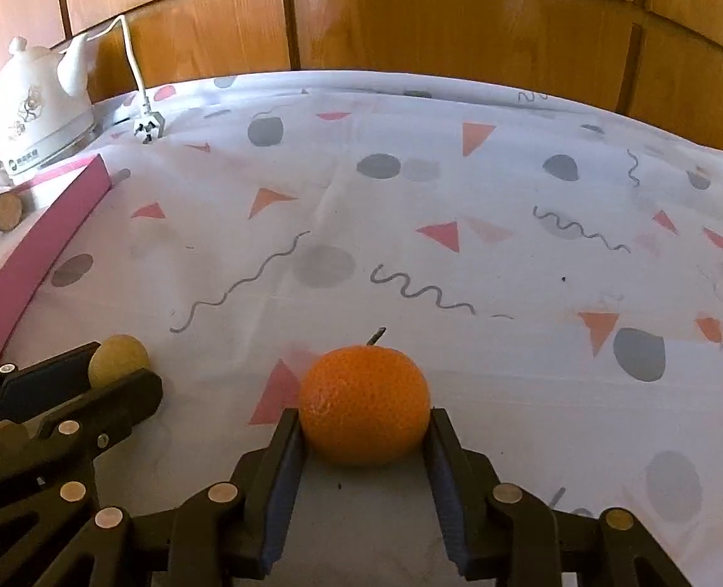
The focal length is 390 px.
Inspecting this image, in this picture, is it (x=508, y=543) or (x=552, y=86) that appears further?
(x=552, y=86)

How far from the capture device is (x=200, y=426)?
0.123 meters

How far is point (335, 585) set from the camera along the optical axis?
0.085 metres

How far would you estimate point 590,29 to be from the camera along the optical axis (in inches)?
11.60

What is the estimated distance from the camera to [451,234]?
0.678 ft

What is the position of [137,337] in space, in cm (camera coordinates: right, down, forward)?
(-9.9, 1.9, 15.2)

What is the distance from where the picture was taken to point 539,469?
0.110 metres

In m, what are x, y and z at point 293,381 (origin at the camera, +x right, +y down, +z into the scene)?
(-0.025, 0.032, 0.139)

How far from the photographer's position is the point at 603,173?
0.252 meters

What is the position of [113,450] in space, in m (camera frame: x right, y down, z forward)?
(-0.091, 0.056, 0.113)

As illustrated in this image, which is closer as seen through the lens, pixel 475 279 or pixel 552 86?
pixel 475 279

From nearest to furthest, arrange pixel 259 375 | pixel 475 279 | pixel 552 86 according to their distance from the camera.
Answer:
pixel 259 375 → pixel 475 279 → pixel 552 86

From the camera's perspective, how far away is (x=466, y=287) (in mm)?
176

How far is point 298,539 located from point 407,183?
213mm

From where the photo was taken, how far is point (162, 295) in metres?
0.171

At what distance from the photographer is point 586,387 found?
132 mm

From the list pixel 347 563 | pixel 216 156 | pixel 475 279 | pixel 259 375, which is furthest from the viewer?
pixel 216 156

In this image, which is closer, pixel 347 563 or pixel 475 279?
pixel 347 563

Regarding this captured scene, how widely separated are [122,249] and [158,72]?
0.380 meters

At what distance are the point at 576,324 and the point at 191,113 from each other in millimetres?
440

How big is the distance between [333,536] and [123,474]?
7.6 cm

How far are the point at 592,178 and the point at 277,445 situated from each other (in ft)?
0.937

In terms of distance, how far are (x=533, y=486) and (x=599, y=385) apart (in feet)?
0.180
